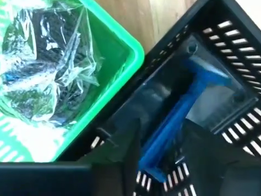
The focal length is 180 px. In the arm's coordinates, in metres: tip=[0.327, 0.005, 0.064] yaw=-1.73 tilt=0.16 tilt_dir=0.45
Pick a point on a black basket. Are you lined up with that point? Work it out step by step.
Black basket: at (254, 70)
Where the gripper would land: (162, 106)
Offset right in the picture ≈ 0.061 m
Offset up in the picture ≈ 0.034 m
Picture right, in the arm's axes = (cos(yaw), sin(yaw)) = (cos(-1.73), sin(-1.73)) = (-0.159, -0.987)
Picture up, in the arm's axes = (-sin(yaw), cos(yaw)) = (0.987, -0.159)
Move = offset right × picture right + offset up × picture up = 0.061 × (-0.159, -0.987) + 0.034 × (0.987, -0.159) = (0.024, -0.066) m
New position = tip + move = (0.327, 0.005) + (0.024, -0.066) = (0.351, -0.061) m
Distance to move = √(0.024² + (-0.066)²) = 0.070 m
Lined up (within 0.02 m)? 0.070 ≥ 0.02, so no
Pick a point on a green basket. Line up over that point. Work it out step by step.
Green basket: at (128, 42)
Where the gripper would land: (162, 106)
Offset right in the picture ≈ -0.018 m
Offset up in the picture ≈ 0.051 m
Picture right, in the arm's axes = (cos(yaw), sin(yaw)) = (cos(-1.73), sin(-1.73)) = (-0.159, -0.987)
Picture up, in the arm's axes = (-sin(yaw), cos(yaw)) = (0.987, -0.159)
Move = offset right × picture right + offset up × picture up = -0.018 × (-0.159, -0.987) + 0.051 × (0.987, -0.159) = (0.053, 0.010) m
New position = tip + move = (0.327, 0.005) + (0.053, 0.010) = (0.380, 0.015) m
Distance to move = √(0.053² + 0.010²) = 0.054 m
Lined up before moving (within 0.02 m)? 0.054 ≥ 0.02, so no
